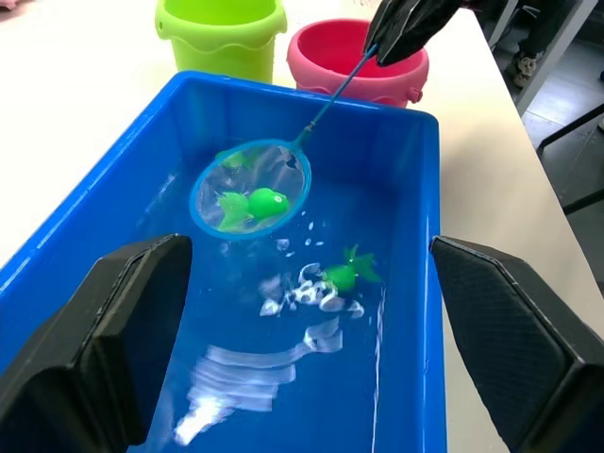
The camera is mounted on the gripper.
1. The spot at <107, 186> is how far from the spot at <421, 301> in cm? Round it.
18 cm
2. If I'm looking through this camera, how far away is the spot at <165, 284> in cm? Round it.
8 cm
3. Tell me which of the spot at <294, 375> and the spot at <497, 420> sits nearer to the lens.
The spot at <497, 420>
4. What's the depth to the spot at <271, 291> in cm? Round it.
22 cm
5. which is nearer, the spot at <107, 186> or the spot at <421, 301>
The spot at <421, 301>
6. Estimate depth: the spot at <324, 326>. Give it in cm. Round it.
21 cm
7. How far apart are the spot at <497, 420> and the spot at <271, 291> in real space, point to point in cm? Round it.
17 cm
